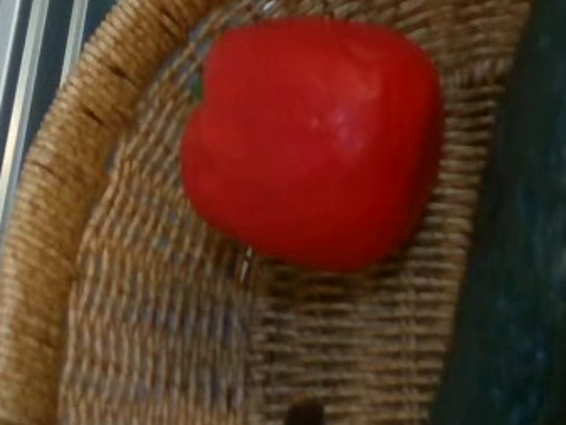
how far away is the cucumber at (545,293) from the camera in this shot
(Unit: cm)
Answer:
23.9 cm
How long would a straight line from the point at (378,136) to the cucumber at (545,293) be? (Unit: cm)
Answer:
6.0 cm
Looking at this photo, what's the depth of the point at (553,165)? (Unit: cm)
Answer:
24.1 cm
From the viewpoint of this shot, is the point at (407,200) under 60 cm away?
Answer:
Yes
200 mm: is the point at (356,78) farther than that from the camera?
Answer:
Yes
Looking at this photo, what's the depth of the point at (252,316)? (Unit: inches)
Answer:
12.9 in
